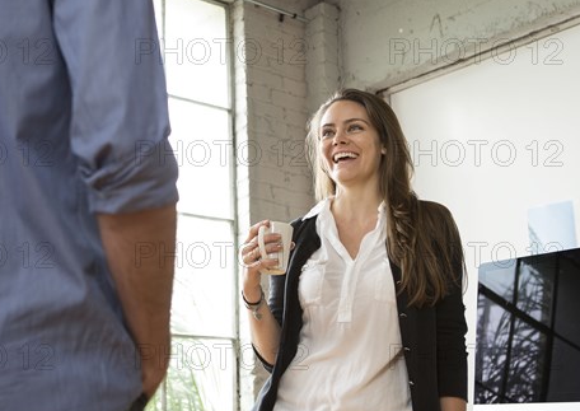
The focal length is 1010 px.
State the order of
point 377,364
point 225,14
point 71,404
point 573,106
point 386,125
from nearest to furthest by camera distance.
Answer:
point 71,404 → point 377,364 → point 386,125 → point 573,106 → point 225,14

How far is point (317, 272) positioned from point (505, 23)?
9.47 ft

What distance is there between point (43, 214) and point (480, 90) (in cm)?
419

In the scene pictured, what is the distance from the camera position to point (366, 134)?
2491 mm

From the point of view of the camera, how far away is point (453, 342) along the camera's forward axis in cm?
220

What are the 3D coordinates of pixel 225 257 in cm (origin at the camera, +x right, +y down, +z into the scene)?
(-33, 27, 512)

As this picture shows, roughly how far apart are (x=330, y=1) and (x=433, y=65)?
93cm

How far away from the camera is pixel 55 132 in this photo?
38.6 inches

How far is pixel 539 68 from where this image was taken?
469cm

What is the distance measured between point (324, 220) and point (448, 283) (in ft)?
1.12

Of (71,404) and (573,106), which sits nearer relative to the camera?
(71,404)

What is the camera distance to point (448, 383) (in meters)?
2.17

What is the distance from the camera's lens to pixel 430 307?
2.19m

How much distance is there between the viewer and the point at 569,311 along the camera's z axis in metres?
2.24

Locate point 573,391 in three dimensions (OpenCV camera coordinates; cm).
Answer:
(61, 40, 219)

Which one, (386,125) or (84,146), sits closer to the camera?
(84,146)

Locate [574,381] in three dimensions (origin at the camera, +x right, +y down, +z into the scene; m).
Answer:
(0.61, 0.38, 2.19)

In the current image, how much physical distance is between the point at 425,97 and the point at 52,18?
14.1 ft

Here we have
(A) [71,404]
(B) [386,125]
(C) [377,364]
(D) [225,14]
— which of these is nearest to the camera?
(A) [71,404]

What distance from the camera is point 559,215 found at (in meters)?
4.43

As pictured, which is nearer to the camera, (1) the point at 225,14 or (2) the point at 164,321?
(2) the point at 164,321

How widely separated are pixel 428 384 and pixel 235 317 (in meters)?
3.07

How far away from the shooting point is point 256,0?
17.8ft
